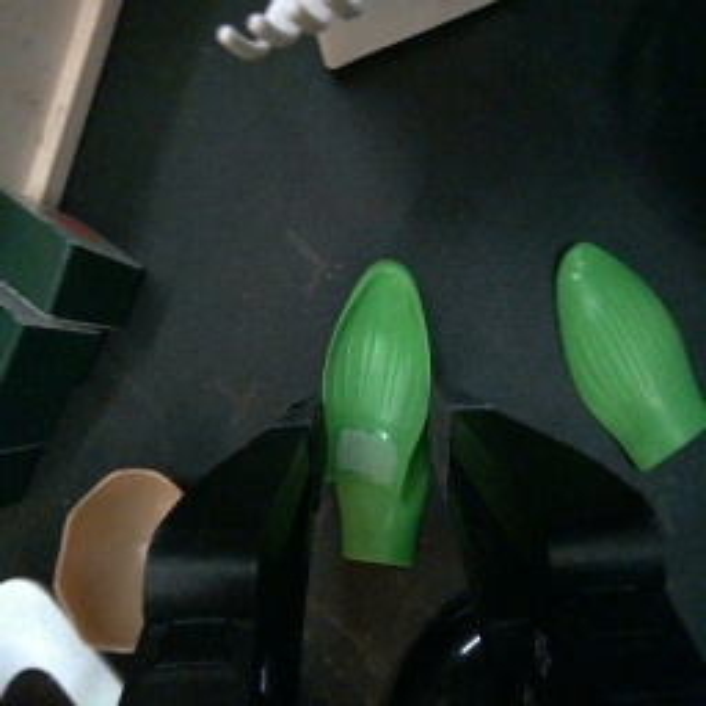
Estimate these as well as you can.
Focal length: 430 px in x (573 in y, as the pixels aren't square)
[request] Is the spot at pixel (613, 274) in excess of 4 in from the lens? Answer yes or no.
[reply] yes
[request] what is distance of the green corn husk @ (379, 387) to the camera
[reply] 5.3 in or so.
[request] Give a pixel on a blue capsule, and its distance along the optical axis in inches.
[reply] I don't see any blue capsule in this image.
